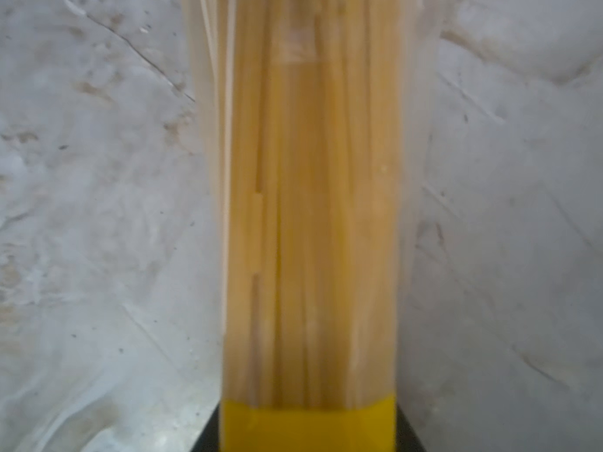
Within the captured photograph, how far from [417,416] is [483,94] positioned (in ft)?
0.346

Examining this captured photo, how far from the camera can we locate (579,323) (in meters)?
0.095

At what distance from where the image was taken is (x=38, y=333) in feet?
0.381

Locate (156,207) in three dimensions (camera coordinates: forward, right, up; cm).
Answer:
(11.1, -5.4, 0.7)

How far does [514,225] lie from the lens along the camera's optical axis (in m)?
0.098

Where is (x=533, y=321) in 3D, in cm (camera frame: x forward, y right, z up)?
(9.7, 7.7, -2.9)

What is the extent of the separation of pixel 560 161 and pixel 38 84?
19.5 centimetres

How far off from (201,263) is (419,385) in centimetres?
8.6

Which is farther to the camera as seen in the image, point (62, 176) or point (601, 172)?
point (62, 176)

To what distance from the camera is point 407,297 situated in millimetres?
101

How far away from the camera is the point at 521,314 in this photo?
9.7 cm

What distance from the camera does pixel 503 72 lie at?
3.87 inches

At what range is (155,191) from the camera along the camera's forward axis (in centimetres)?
11.2

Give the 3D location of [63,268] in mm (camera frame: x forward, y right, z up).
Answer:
(115, -91, -15)

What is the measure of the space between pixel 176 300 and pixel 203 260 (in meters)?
0.017

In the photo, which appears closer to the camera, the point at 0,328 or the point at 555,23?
the point at 555,23

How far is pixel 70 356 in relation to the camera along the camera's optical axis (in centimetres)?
11.5

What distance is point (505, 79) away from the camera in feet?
0.322

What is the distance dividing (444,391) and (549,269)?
51mm
